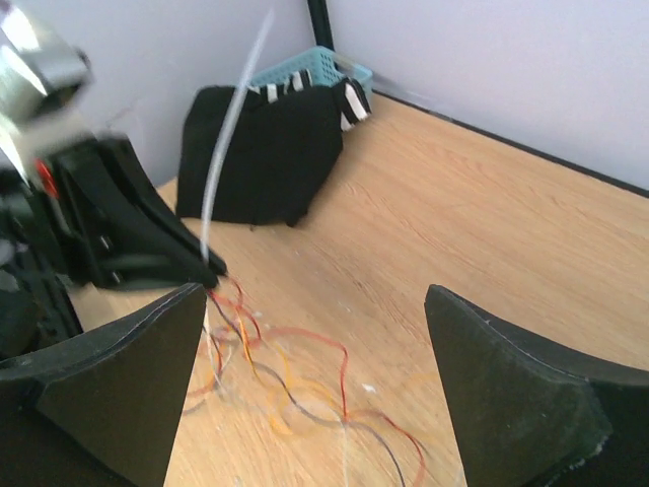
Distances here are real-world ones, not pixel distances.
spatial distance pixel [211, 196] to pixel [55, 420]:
64 cm.
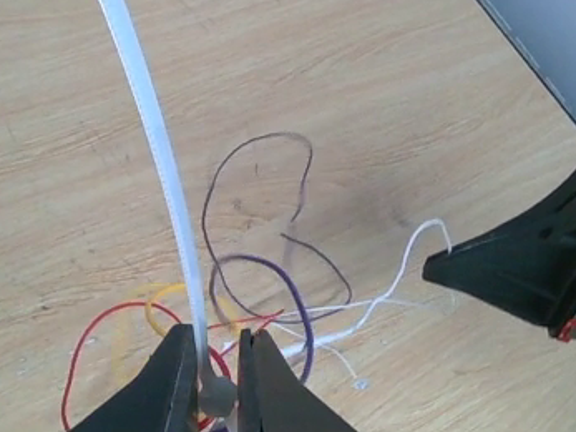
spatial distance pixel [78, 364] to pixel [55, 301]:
5 cm.
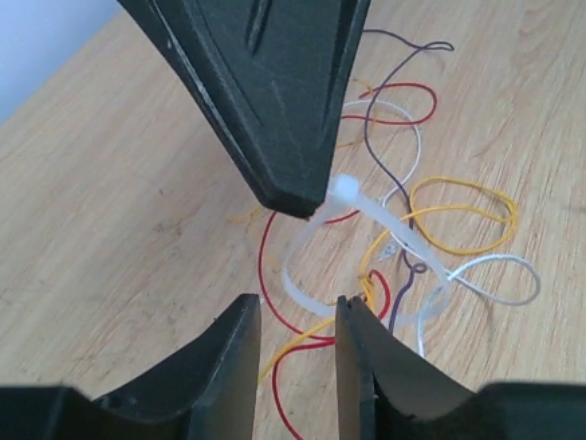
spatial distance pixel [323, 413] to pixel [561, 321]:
13 cm.
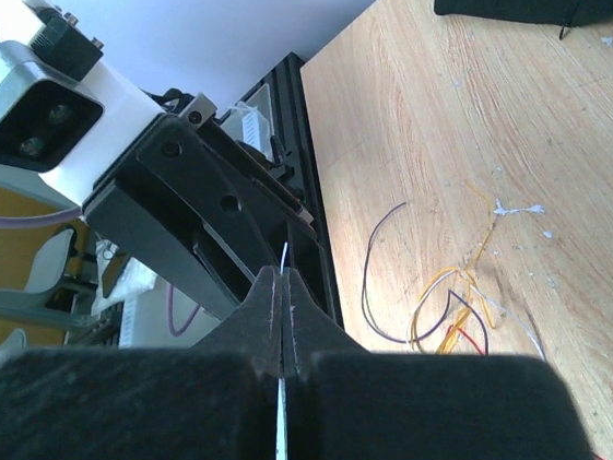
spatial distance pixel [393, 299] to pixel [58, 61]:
34 cm.
